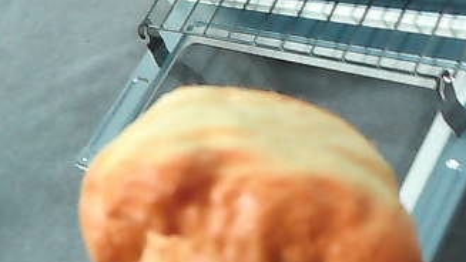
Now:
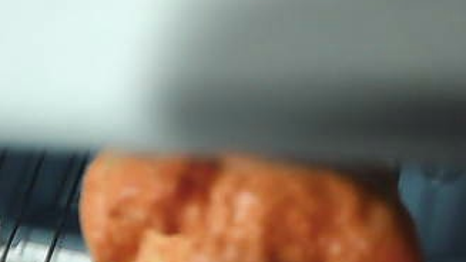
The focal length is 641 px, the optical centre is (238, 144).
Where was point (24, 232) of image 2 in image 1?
out of view
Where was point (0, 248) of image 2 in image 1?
out of view
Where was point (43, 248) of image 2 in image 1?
out of view
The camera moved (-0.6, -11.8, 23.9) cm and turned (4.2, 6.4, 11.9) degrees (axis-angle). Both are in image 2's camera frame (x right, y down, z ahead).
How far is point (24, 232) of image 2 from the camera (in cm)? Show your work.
Match in image 1: out of view, so can't triangulate
Depth ≈ 28.7 cm
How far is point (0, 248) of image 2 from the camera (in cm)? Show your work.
Match in image 1: out of view, so can't triangulate
Depth ≈ 28.9 cm
